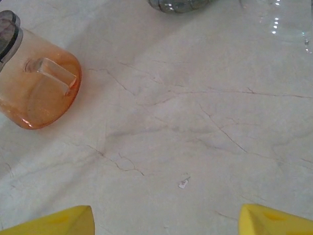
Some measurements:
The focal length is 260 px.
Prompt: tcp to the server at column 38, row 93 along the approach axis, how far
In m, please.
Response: 0.172

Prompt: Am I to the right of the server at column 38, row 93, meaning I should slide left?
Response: Yes.

